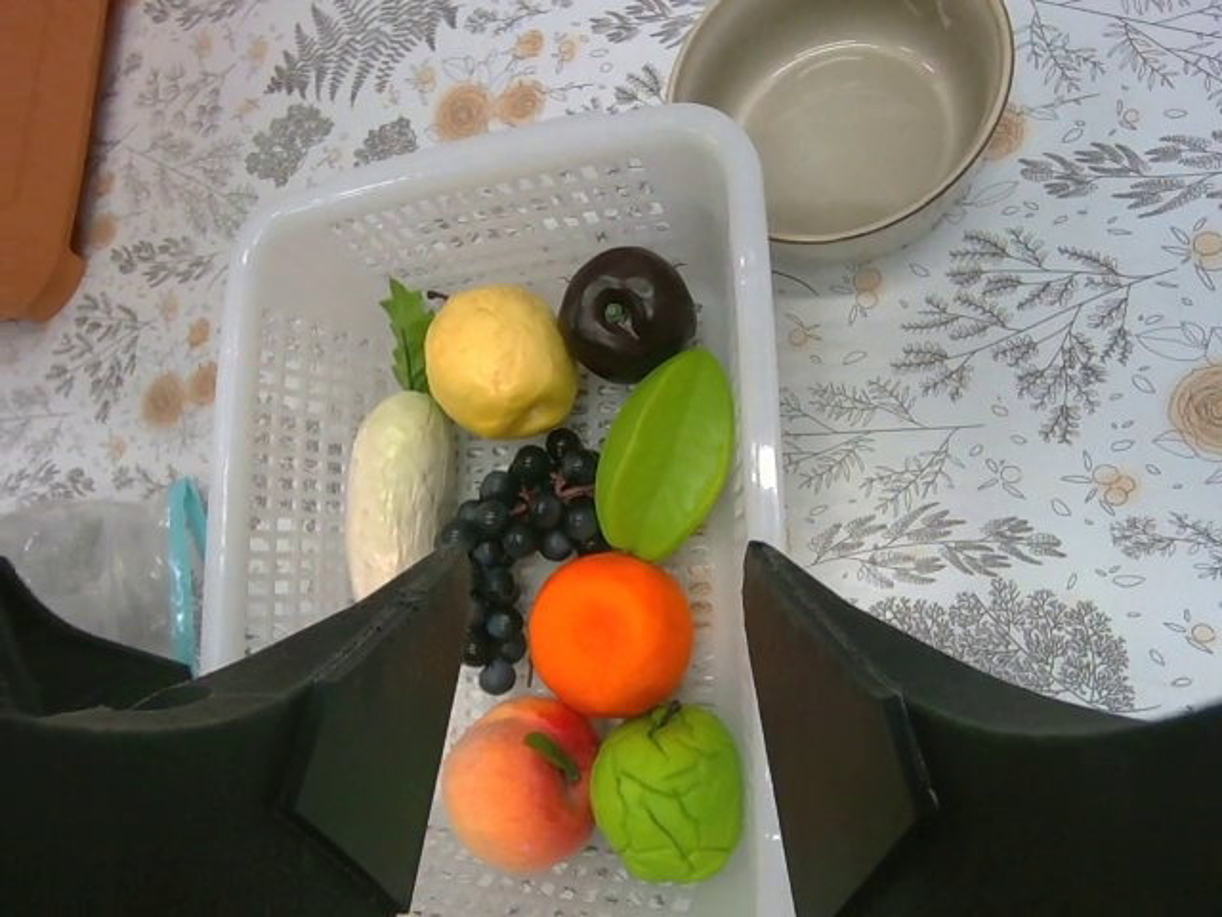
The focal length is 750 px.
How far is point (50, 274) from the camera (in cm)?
54.9
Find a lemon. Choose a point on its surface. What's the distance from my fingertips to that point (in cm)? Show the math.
Where the fingertips would meet: at (604, 563), depth ≈ 14.9 cm
Lemon: at (503, 371), depth ≈ 34.2 cm
Ahead = object depth - fingertip depth = 34.2 - 14.9 = 19.3 cm
Right of the fingertips ≈ -4.8 cm
Down from the fingertips ≈ -6.2 cm
Straight-line distance = √(ahead² + right² + down²) = √(19.3² + (-4.8)² + (-6.2)²) = 20.8 cm
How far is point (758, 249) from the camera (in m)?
0.276
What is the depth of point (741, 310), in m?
0.275
